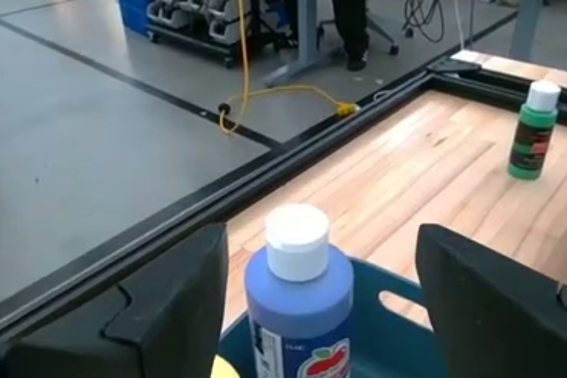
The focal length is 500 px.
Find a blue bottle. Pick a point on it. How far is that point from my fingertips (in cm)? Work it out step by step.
Where the fingertips would meet: pixel (326, 250), depth ≈ 11.0 cm
Blue bottle: pixel (300, 320), depth ≈ 20.5 cm
Ahead = object depth - fingertip depth = 20.5 - 11.0 = 9.5 cm
Right of the fingertips ≈ -0.2 cm
Down from the fingertips ≈ 4.6 cm
Straight-line distance = √(ahead² + right² + down²) = √(9.5² + (-0.2)² + 4.6²) = 10.6 cm
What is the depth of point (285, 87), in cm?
281.2
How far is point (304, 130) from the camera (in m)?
2.384
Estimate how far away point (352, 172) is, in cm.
54.3
